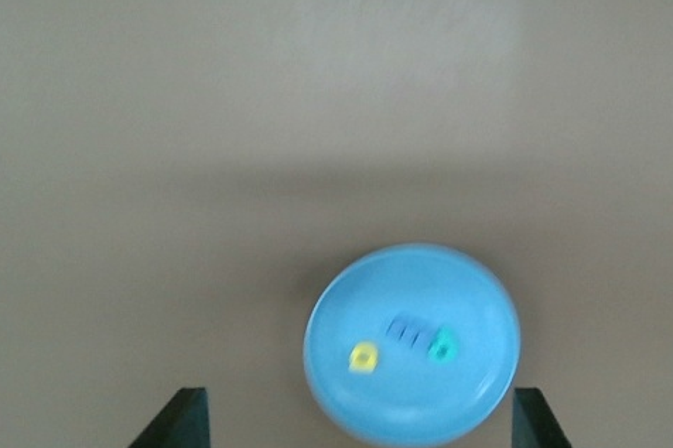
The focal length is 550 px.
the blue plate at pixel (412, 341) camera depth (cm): 52.3
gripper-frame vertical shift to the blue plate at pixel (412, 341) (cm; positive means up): -10.8
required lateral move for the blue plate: right
